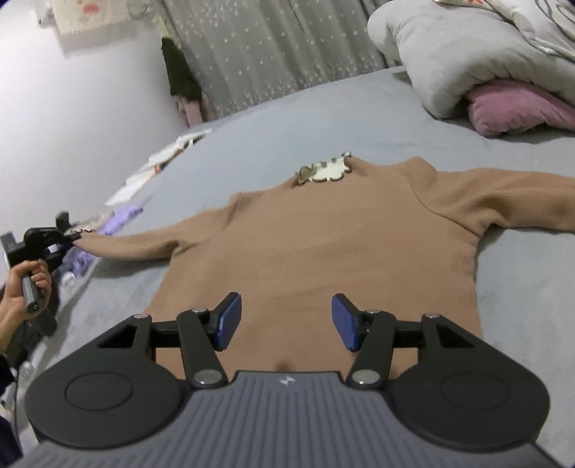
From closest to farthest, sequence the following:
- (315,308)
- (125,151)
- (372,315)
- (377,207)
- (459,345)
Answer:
(459,345) < (372,315) < (315,308) < (377,207) < (125,151)

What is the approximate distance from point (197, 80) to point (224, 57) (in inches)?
14.42

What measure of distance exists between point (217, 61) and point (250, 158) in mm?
2207

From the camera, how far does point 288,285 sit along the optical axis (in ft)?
0.817

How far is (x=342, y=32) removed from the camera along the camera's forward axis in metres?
1.706

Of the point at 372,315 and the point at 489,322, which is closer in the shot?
the point at 372,315

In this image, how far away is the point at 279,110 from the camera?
1015mm

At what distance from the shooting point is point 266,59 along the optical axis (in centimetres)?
202.5

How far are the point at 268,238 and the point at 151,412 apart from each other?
0.275 m

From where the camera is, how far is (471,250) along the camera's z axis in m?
0.183

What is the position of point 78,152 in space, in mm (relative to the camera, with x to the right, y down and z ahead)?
(-1596, -640, 1486)

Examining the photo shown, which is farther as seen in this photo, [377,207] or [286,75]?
[286,75]

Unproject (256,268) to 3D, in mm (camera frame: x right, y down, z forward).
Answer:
(-35, 33, 283)

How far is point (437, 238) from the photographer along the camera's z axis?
0.683 feet

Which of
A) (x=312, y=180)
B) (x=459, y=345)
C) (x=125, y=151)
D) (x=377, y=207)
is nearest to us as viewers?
(x=459, y=345)

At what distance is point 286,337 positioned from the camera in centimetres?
20.6

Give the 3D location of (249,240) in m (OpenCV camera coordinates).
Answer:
(-0.048, 0.004, 0.325)

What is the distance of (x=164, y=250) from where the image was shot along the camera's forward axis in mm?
391

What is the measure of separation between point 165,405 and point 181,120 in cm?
286.2

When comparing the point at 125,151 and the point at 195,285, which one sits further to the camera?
the point at 125,151

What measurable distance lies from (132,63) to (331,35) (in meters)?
1.818

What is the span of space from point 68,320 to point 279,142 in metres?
0.642

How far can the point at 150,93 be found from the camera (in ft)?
6.668
